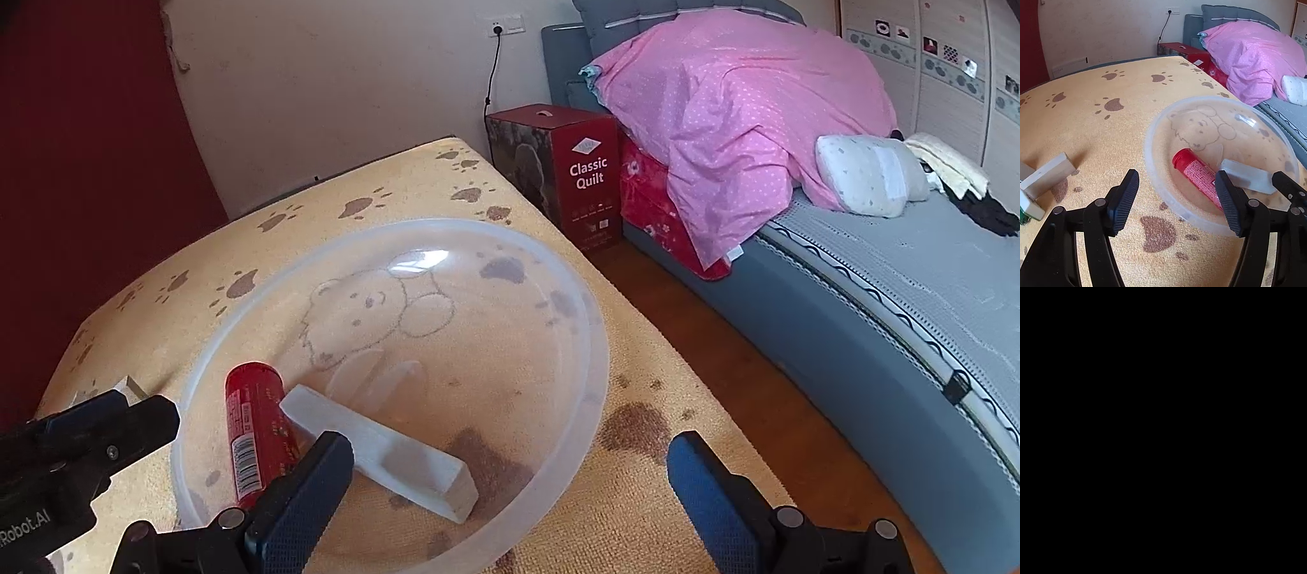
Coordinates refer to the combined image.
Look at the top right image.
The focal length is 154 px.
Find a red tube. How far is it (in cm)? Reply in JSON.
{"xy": [1195, 175], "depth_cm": 16.2}
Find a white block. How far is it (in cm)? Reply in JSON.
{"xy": [1248, 175], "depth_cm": 16.4}
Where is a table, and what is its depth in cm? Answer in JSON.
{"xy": [1088, 125], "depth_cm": 23.4}
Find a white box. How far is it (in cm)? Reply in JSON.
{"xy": [1049, 175], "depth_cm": 13.9}
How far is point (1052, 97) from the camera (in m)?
0.283
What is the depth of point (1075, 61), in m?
1.175
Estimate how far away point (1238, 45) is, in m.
1.032
